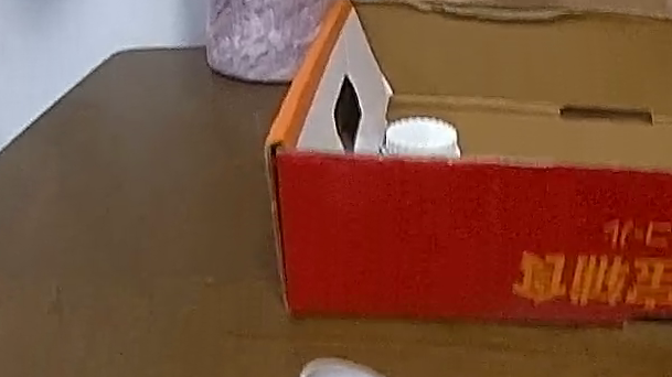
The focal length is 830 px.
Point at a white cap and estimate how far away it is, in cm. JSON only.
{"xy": [440, 130], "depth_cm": 42.5}
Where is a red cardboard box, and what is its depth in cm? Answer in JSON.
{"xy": [594, 200], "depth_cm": 27.5}
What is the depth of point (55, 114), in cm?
51.1
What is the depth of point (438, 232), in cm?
28.8
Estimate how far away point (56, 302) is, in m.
0.325
